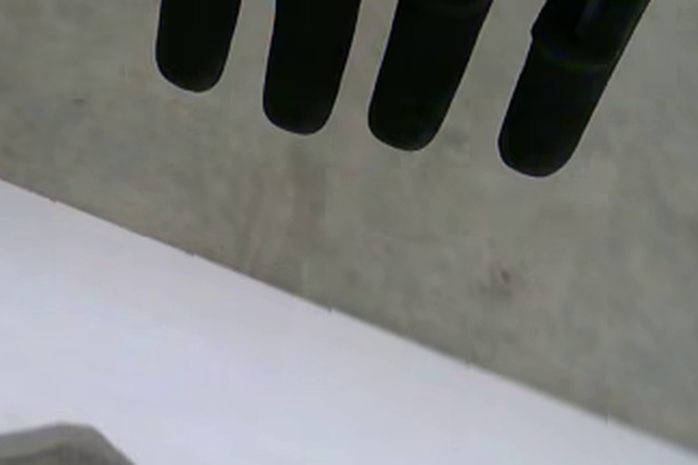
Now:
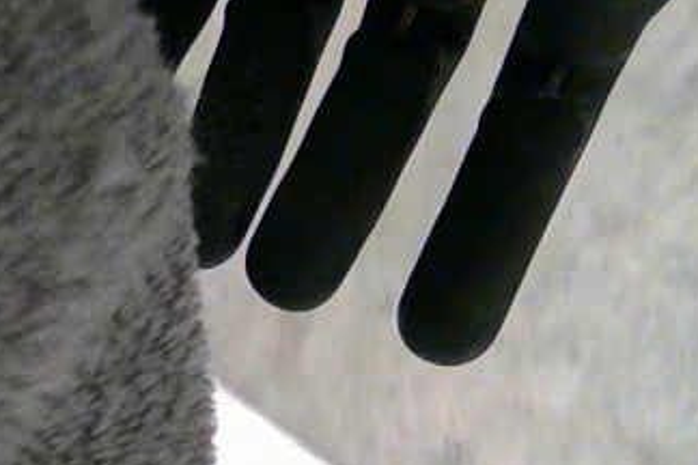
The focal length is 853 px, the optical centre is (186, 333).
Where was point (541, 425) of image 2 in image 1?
[584, 227]
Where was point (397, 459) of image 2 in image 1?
[445, 299]
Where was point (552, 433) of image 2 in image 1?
[597, 232]
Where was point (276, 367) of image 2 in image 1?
[306, 241]
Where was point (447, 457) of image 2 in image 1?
[494, 283]
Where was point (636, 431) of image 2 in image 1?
[683, 208]
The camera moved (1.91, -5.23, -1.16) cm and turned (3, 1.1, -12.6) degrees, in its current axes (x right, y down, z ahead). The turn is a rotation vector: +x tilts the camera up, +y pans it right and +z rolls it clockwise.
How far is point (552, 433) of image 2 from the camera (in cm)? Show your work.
Same point in image 1: (597, 232)
Lens distortion: small
With the camera's turn undone = (597, 232) rotated by (-3, -1.1, 12.6) degrees = (583, 366)
Shift in y = 366 - 433 = -67 px
Pixels from centre = 366 - 333 = 33 px
Depth = (focal length × move down - pixels from centre × move ahead) / shift = (853 × (-5.23) - 33 × (-1.16)) / (-67) = (-4461.19 - (-38.28)) / (-67) = -4422.91 / (-67) = 66.0 cm
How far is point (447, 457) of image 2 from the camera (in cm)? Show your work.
Same point in image 1: (494, 283)
Lens distortion: small
With the camera's turn undone = (494, 283) rotated by (-3, -1.1, 12.6) degrees = (474, 394)
Shift in y = 394 - 457 = -63 px
Pixels from centre = 394 - 333 = 61 px
Depth = (focal length × move down - pixels from centre × move ahead) / shift = (853 × (-5.23) - 61 × (-1.16)) / (-63) = (-4461.19 - (-70.76)) / (-63) = -4390.43 / (-63) = 69.7 cm
